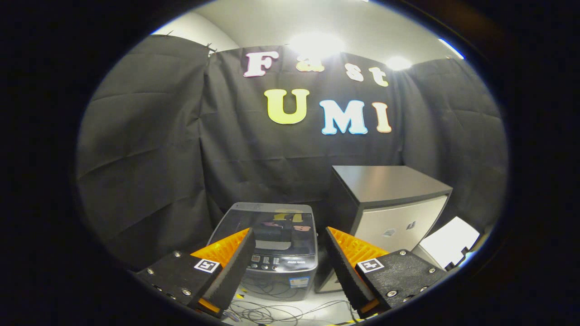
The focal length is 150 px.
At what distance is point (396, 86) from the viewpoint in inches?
30.40

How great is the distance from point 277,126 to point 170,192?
0.732 metres

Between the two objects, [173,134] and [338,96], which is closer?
[173,134]

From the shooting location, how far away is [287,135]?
79.9 cm

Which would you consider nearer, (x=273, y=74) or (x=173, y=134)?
(x=173, y=134)

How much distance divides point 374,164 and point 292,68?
865mm

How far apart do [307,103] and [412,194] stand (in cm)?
73.7

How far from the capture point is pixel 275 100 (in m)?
0.751

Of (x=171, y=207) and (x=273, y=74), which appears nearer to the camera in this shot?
(x=171, y=207)

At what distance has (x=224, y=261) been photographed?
0.078 m

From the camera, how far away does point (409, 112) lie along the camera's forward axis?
31.97 inches

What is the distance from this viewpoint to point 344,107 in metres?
0.788

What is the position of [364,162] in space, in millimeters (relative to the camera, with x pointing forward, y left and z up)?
(842, -440, 48)

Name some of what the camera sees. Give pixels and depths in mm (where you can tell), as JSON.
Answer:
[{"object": "cabinet", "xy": [398, 212], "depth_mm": 286}, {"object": "glossy lid", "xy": [272, 222]}, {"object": "booth", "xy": [149, 149]}, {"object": "pale floor", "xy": [317, 312]}, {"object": "white box", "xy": [448, 242]}, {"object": "washing machine", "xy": [276, 244]}]

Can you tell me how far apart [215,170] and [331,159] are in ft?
2.118

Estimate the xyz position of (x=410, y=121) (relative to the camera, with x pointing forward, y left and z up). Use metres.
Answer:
(0.821, -0.906, 0.426)

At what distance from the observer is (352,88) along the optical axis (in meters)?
0.768

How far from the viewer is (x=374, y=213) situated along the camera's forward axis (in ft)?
0.929
